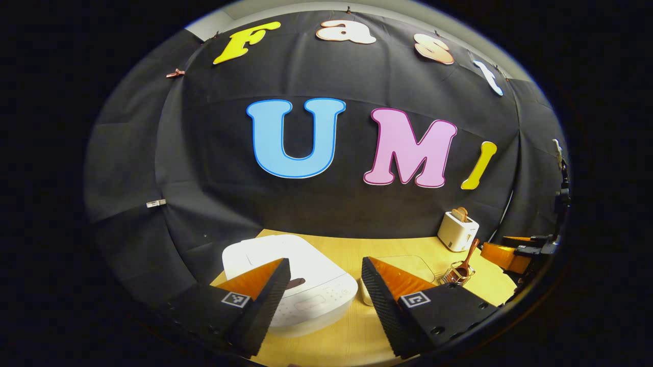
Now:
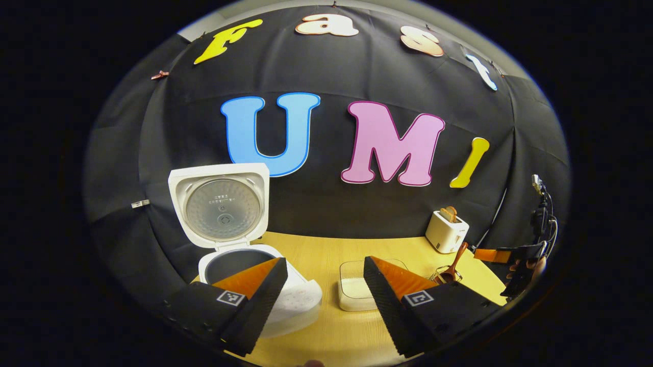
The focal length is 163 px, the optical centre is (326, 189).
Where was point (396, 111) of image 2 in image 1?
[414, 118]
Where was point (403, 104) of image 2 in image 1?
[420, 110]
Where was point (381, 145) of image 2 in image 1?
[401, 149]
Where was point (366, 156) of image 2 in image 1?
[387, 159]
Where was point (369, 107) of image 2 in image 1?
[390, 114]
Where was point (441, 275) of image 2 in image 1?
[456, 269]
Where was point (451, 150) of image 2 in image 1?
[463, 153]
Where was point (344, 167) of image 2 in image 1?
[366, 169]
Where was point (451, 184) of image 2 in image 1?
[462, 186]
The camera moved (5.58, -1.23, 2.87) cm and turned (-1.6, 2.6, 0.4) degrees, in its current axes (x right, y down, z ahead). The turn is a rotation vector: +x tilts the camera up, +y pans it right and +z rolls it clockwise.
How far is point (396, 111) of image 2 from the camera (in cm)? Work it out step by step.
In image 1: (414, 118)
Lens distortion: too large to triangulate
Depth: about 43.6 cm
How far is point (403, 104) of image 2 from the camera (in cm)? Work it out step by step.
In image 1: (420, 110)
Lens distortion: too large to triangulate
Depth: about 42.3 cm
